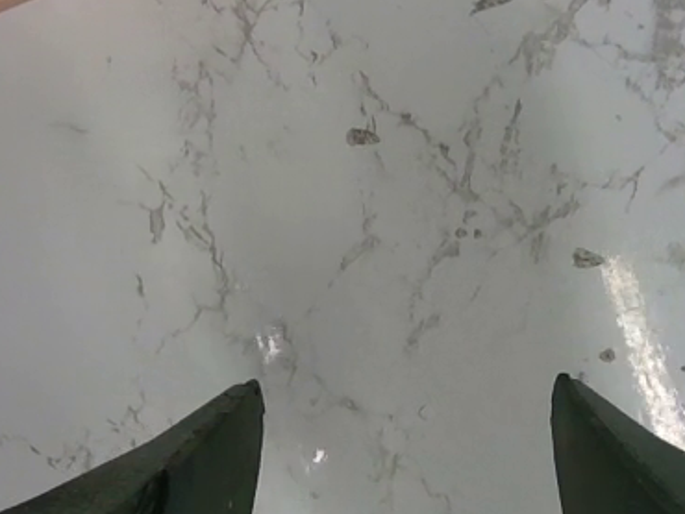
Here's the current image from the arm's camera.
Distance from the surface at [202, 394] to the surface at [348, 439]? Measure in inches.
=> 2.0 in
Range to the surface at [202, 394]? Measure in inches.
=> Estimated at 9.5 in.
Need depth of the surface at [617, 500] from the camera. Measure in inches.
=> Looks like 3.8 in.
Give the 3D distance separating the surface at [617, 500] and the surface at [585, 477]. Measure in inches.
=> Just about 0.7 in.
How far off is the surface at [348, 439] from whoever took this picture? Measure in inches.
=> 9.4 in or so.
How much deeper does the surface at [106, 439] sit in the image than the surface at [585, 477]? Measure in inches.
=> The surface at [106, 439] sits 5.1 in further back.
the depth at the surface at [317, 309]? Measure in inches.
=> About 9.5 in.
